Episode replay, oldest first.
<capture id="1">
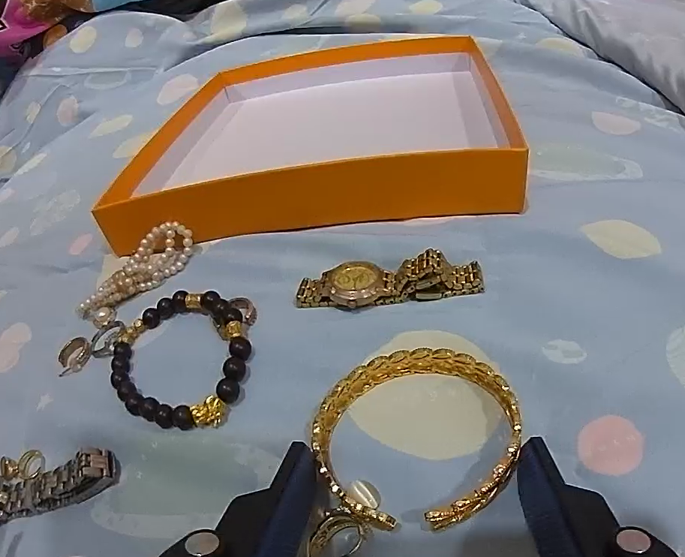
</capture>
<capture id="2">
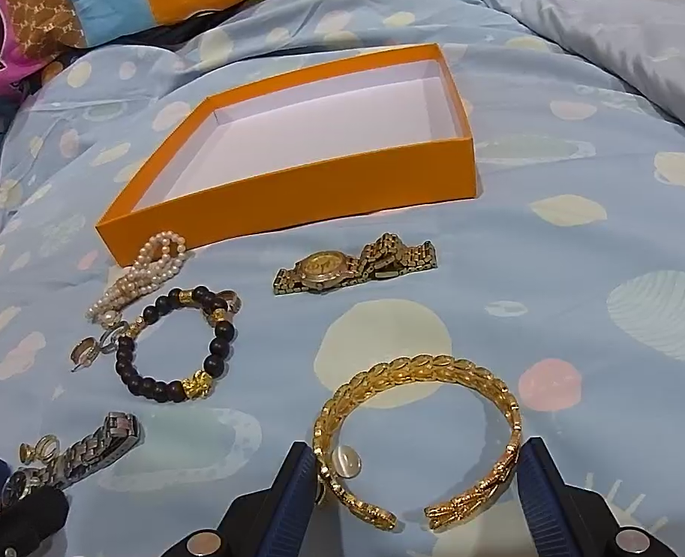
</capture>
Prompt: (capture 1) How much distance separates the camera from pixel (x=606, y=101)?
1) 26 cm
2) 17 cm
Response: 1

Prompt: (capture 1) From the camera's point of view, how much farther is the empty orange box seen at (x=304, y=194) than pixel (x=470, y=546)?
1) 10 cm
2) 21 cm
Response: 1

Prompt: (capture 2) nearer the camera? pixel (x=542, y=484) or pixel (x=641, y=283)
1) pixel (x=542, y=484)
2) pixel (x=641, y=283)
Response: 1

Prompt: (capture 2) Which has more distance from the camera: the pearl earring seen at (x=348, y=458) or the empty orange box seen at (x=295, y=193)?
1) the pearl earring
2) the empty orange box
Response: 2

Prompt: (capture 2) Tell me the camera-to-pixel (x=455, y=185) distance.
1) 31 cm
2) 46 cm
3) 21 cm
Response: 3

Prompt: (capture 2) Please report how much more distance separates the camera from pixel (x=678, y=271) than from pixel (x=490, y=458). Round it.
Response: 3 cm

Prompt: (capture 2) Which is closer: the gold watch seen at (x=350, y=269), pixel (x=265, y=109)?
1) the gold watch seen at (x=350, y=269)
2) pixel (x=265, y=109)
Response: 1

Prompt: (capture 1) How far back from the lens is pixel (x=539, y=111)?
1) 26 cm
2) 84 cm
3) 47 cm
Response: 1

